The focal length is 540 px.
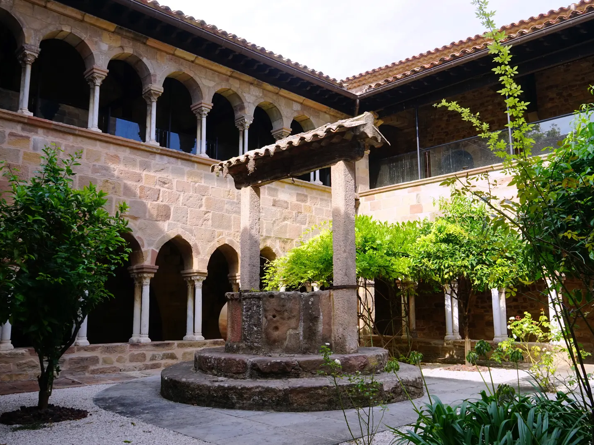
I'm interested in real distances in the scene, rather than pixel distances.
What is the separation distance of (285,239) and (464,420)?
799 cm

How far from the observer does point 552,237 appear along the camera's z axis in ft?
10.3

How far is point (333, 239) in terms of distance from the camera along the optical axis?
18.5 feet

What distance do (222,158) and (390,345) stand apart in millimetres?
5137

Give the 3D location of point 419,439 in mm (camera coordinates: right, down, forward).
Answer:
(645, 1146, 2841)

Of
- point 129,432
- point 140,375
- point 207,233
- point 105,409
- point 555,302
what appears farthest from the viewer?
point 207,233

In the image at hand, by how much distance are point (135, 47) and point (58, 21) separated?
124 cm

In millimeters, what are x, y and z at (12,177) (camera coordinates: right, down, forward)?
(-2429, -382, 4671)

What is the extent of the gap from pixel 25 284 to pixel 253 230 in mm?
2872

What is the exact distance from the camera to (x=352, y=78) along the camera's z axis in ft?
47.9

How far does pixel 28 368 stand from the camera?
7.48 m

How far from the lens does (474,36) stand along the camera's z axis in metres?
12.2

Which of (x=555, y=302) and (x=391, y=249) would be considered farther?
(x=391, y=249)

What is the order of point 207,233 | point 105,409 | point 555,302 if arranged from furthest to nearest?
1. point 207,233
2. point 105,409
3. point 555,302

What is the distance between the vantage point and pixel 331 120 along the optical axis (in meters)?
12.4

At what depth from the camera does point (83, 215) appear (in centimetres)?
489

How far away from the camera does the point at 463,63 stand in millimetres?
10321

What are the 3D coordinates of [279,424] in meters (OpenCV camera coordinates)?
(-0.14, 1.57, 4.20)

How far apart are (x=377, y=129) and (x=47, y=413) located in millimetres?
4017

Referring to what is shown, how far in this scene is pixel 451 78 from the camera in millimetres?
10986

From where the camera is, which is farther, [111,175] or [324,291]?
[111,175]

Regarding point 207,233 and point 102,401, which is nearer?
point 102,401

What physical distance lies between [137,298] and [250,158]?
12.7ft
